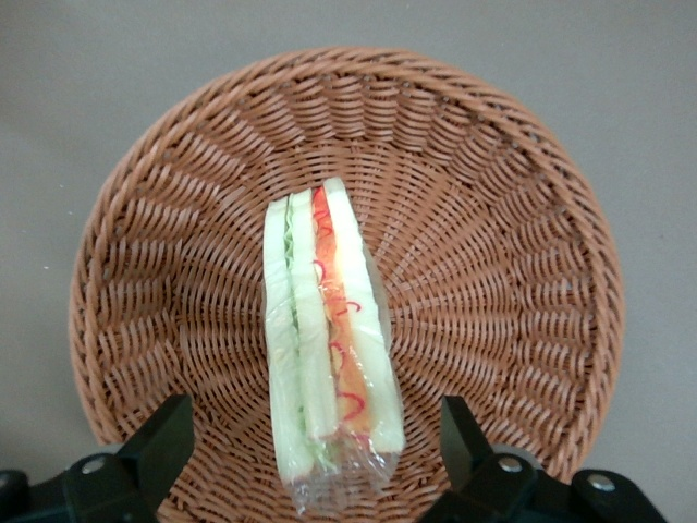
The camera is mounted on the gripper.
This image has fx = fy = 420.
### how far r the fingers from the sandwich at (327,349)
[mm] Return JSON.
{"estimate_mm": 20}

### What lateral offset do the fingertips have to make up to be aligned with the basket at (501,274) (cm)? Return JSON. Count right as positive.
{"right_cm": 10.6}

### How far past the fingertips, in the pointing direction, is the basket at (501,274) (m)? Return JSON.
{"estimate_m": 0.105}

